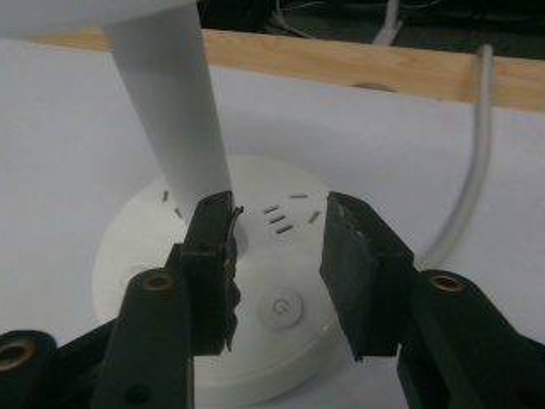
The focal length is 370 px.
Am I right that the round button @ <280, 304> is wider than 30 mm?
No.
